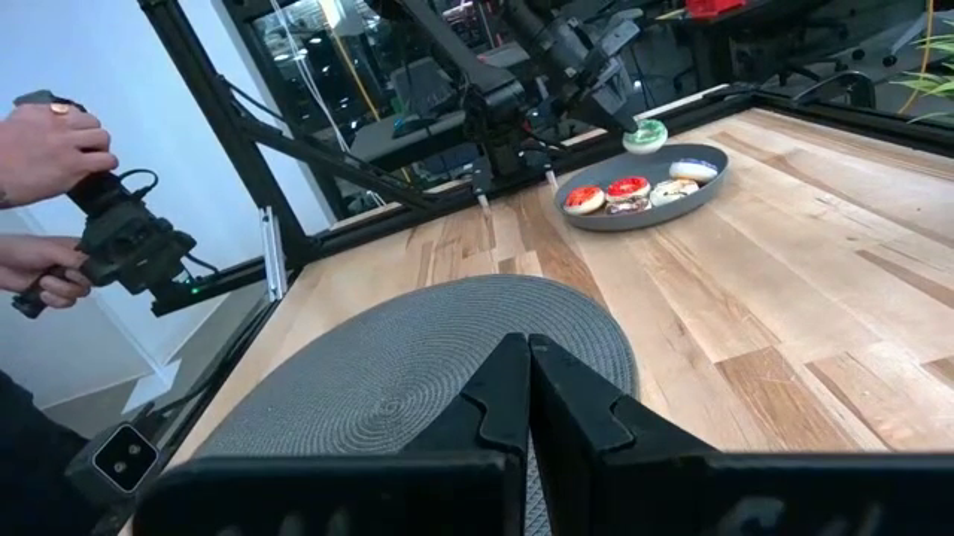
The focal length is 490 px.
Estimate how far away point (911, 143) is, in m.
0.449
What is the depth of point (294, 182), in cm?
294.3
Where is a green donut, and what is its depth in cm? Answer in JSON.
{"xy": [644, 137], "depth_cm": 57.1}
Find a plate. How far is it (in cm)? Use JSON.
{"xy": [701, 186], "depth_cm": 51.0}
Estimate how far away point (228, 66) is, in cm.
334.0
